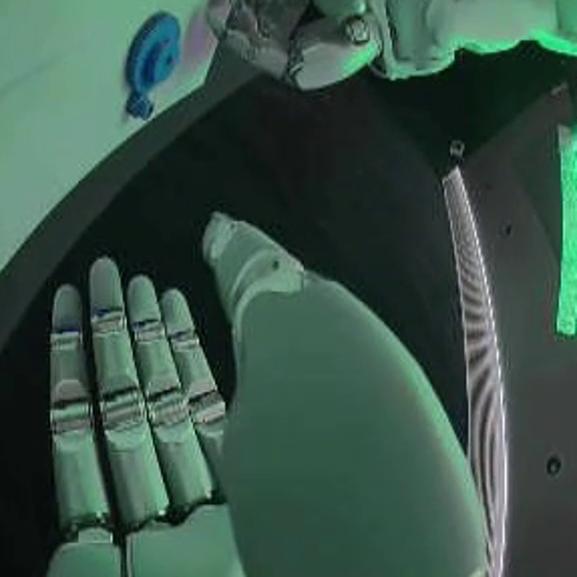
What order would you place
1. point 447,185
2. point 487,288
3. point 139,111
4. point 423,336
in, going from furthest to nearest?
point 447,185 > point 487,288 > point 423,336 > point 139,111

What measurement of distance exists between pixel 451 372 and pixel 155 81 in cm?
192.6

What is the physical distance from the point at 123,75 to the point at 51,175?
0.278 ft

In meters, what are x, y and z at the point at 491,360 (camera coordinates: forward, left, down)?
(1.682, -1.518, 0.369)

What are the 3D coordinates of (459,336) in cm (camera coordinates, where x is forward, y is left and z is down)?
(188.6, -133.9, 25.8)

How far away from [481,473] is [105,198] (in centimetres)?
207.4

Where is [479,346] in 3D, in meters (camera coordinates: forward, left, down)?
(1.817, -1.496, 0.308)

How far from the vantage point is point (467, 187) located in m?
2.623

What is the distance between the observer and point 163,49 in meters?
0.177

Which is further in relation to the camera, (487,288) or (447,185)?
(447,185)

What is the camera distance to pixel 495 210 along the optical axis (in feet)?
7.107

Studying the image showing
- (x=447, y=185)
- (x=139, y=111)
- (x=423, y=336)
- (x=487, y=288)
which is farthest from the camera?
(x=447, y=185)

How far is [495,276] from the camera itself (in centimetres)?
192.9

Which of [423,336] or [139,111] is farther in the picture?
[423,336]

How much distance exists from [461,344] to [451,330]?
0.218 metres

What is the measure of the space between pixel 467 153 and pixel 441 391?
255.7 centimetres

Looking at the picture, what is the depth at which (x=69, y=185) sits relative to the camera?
0.177 metres

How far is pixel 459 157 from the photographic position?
2.806m

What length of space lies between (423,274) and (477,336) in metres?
0.744

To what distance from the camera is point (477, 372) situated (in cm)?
173.3

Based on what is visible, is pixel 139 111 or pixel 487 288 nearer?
pixel 139 111

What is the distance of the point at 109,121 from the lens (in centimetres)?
19.0

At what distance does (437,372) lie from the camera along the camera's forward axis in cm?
144.1
